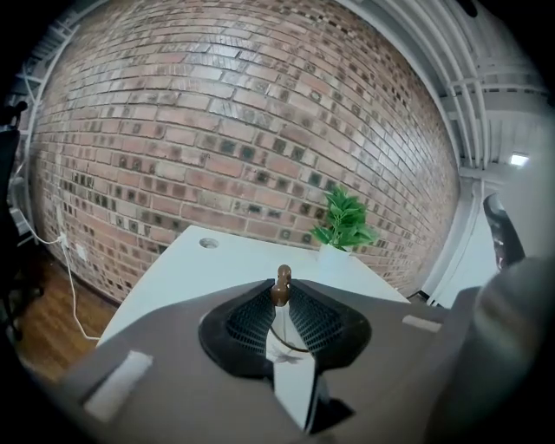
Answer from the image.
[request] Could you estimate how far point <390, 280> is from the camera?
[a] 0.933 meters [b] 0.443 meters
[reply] [a]
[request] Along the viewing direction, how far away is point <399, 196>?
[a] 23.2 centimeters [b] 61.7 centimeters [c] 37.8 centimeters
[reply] [b]
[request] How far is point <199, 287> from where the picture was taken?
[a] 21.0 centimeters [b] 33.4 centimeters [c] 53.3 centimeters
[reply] [a]
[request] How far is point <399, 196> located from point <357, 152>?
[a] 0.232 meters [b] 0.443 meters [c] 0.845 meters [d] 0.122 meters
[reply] [b]
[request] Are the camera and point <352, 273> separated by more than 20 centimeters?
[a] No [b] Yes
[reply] [b]
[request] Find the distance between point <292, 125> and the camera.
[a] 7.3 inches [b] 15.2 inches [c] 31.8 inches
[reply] [b]
